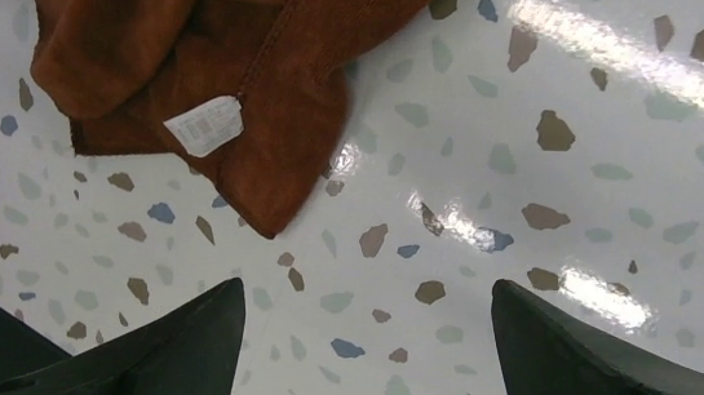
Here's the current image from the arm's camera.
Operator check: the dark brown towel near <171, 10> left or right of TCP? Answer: left
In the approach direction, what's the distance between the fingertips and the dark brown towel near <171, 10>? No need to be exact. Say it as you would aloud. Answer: thirteen centimetres
